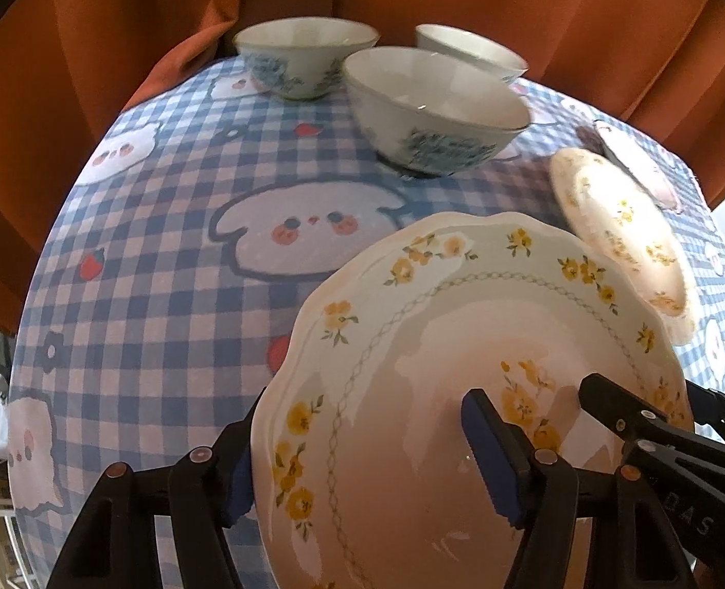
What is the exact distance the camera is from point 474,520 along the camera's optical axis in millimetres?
97

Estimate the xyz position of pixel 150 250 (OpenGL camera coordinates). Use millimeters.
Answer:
(-133, 29, -166)

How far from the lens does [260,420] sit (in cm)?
8.3

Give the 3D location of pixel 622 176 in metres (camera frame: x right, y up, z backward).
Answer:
(0.274, 0.130, -0.235)

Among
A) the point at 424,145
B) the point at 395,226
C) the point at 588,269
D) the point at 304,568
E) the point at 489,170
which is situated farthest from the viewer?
the point at 489,170

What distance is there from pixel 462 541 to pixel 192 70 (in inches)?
18.92

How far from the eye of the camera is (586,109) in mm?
395

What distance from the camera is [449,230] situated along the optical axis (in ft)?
0.428

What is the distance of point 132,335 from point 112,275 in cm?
4.9

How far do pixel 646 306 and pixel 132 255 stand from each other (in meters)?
0.307

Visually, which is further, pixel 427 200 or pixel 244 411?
pixel 427 200

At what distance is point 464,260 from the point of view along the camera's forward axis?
135 mm

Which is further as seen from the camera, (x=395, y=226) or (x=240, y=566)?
(x=395, y=226)

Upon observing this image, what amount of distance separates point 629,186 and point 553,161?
0.426 ft

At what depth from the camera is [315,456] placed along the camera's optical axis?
0.092 meters

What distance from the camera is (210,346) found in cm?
14.5

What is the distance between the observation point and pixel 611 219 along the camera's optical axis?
231mm

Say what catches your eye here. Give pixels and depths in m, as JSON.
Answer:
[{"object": "round yellow-flowered plate", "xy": [622, 238], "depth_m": 0.224}, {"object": "blue checked cloth", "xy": [164, 284], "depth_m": 0.157}]
